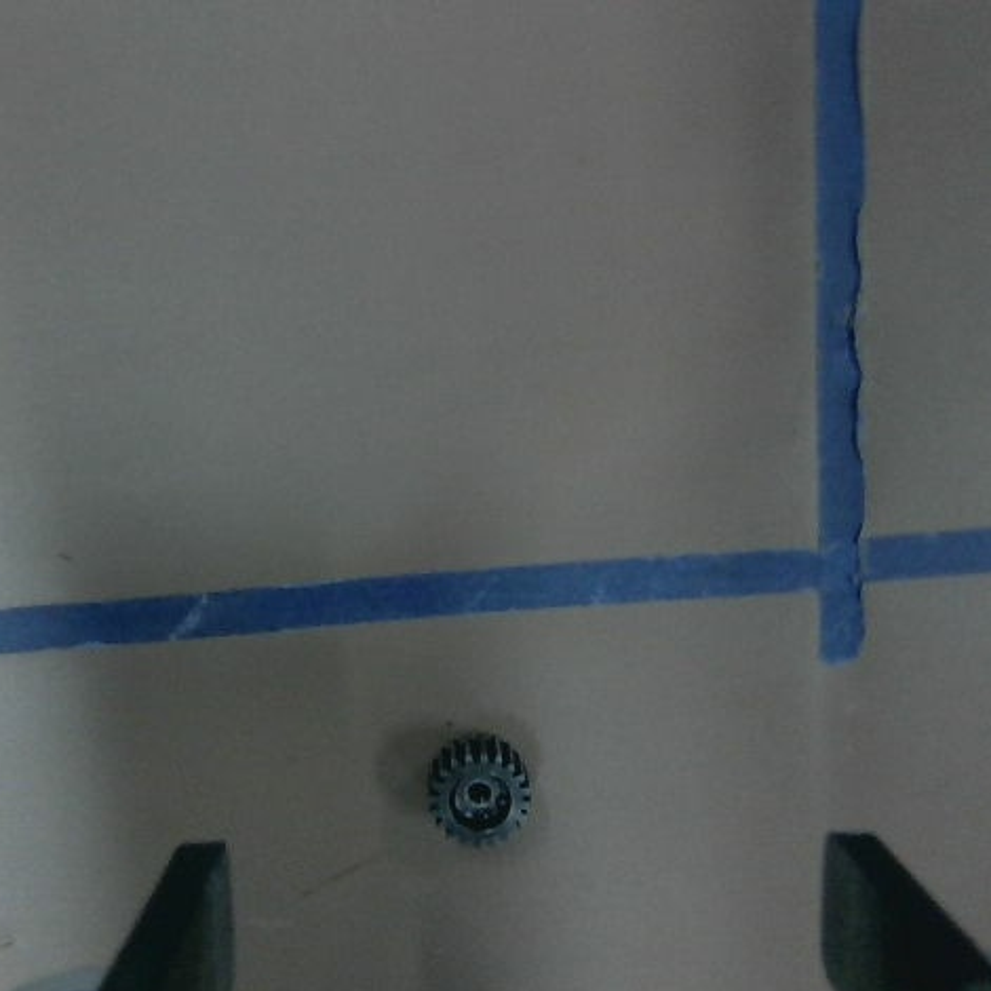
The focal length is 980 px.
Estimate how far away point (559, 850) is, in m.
0.198
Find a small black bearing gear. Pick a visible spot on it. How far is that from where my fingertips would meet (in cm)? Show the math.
Where the fingertips would meet: at (519, 859), depth ≈ 16.0 cm
Small black bearing gear: at (477, 774), depth ≈ 19.3 cm
Ahead = object depth - fingertip depth = 19.3 - 16.0 = 3.3 cm
Right of the fingertips ≈ -0.6 cm
Down from the fingertips ≈ -0.5 cm
Straight-line distance = √(ahead² + right² + down²) = √(3.3² + (-0.6)² + (-0.5)²) = 3.4 cm
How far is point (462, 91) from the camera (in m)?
0.175
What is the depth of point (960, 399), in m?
0.188
